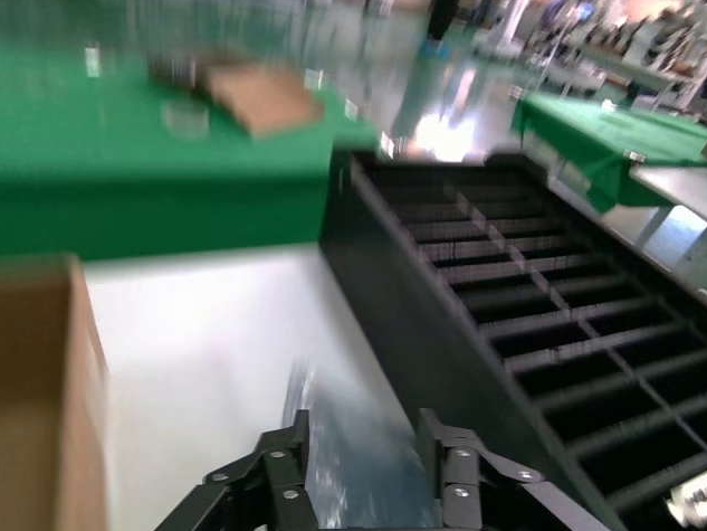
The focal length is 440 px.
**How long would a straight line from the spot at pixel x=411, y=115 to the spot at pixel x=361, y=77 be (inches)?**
33.4

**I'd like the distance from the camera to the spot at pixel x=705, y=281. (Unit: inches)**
85.0

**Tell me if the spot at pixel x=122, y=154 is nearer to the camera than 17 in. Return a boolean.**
false

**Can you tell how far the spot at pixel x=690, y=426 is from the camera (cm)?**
34.7

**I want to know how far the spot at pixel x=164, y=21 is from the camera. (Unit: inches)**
166.0

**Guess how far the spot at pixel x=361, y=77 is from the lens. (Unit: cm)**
405.4

